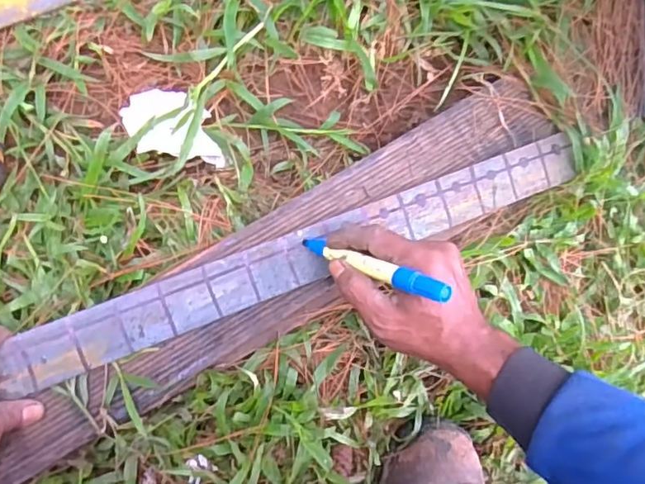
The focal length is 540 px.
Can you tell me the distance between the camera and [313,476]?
0.532 m

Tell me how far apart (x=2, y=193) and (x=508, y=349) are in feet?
1.493

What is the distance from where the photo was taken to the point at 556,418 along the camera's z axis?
36.1 centimetres

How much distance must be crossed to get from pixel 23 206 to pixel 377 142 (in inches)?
13.91

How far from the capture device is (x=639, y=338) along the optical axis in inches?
23.70

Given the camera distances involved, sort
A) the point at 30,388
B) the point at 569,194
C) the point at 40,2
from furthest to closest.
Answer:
the point at 569,194, the point at 40,2, the point at 30,388

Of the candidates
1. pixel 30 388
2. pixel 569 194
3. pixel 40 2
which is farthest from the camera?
pixel 569 194

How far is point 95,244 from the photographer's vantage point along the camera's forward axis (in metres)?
0.479

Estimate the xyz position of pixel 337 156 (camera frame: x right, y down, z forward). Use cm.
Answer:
(1.5, -8.8, 56.0)

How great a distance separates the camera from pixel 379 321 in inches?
16.11

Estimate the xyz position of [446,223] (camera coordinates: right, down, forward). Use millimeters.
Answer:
(121, -18, 539)

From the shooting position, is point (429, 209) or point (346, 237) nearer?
point (346, 237)

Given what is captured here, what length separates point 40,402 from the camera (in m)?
0.443

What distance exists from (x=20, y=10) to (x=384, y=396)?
0.501 meters

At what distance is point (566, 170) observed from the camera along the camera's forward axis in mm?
574

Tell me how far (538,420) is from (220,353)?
26.4 centimetres

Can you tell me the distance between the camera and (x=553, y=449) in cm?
36.2

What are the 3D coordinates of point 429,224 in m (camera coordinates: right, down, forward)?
(0.103, -0.017, 0.533)

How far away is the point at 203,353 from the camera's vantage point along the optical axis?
1.581 ft

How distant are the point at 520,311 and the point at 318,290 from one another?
0.222 meters

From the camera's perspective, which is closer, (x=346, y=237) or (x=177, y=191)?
(x=346, y=237)

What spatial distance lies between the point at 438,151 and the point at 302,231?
0.541ft
